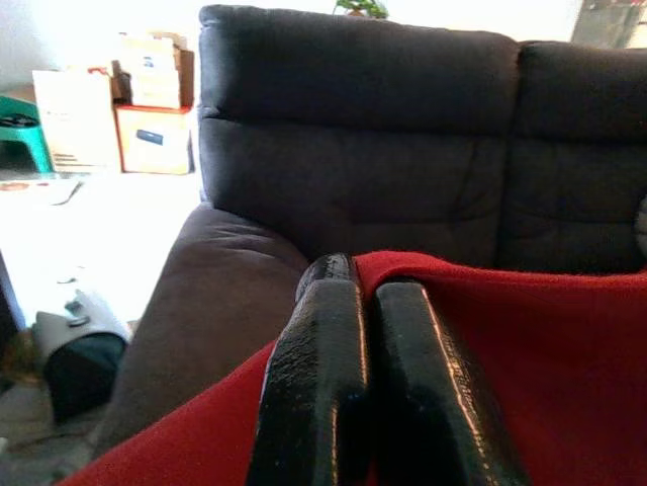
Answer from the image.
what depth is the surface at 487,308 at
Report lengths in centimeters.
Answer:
From where the picture was taken, the surface at 487,308 is about 8.1 cm away.
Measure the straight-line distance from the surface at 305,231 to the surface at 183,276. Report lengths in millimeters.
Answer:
The estimated distance from the surface at 183,276 to the surface at 305,231 is 293 mm.
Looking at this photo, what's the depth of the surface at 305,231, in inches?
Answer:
The surface at 305,231 appears at a camera distance of 32.4 in.
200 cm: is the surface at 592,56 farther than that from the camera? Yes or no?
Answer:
No
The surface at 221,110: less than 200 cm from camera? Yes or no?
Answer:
Yes
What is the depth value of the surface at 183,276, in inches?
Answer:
The camera sees the surface at 183,276 at a depth of 23.3 in.
